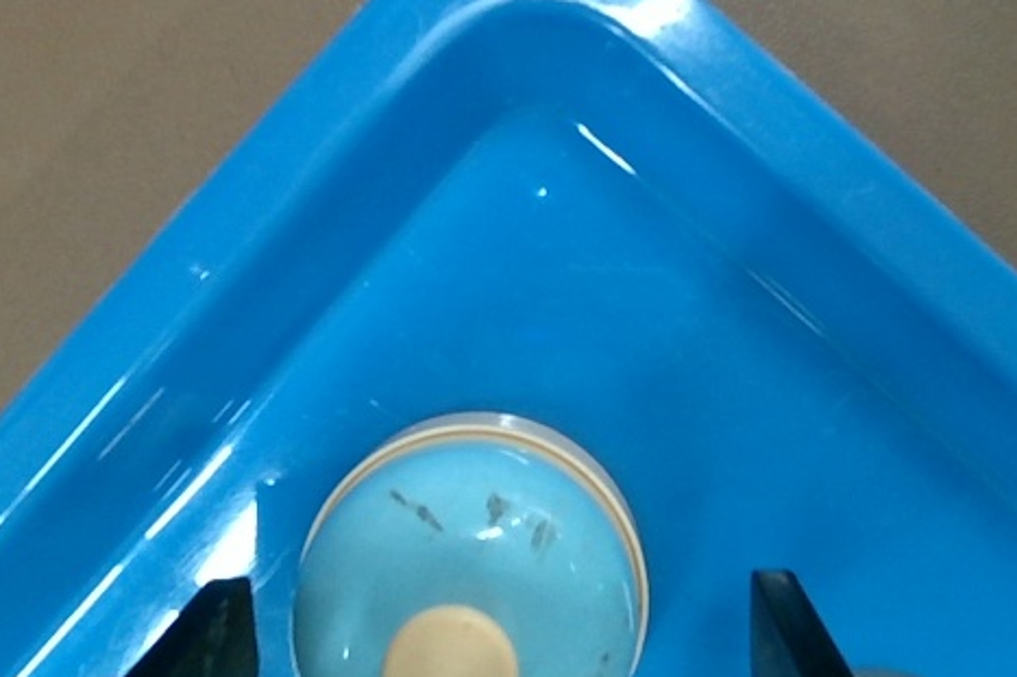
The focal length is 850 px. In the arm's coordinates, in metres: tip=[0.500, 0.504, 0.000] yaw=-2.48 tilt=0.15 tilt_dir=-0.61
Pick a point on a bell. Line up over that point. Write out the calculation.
Bell: pixel (471, 628)
Spot straight below the gripper: (502, 588)
Gap right in the picture ~ -0.001 m
Gap up in the picture ~ 0.007 m, after correcting for the viewing angle (in raw pixels, the point is below the landing spot)
Picture right, in the arm's axes = (cos(yaw), sin(yaw)) = (cos(-2.48), sin(-2.48)) = (-0.789, -0.614)
Picture up, in the arm's axes = (-sin(yaw), cos(yaw)) = (0.614, -0.789)
Move = gap right * picture right + gap up * picture up = -0.001 * (-0.789, -0.614) + 0.007 * (0.614, -0.789) = (0.005, -0.005) m
Target = tip + move = (0.500, 0.504) + (0.005, -0.005) = (0.505, 0.499) m
Distance to move = sqrt(0.005**2 + (-0.005)**2) = 0.007 m
Already lined up (within 0.02 m)? 0.007 < 0.02, so yes
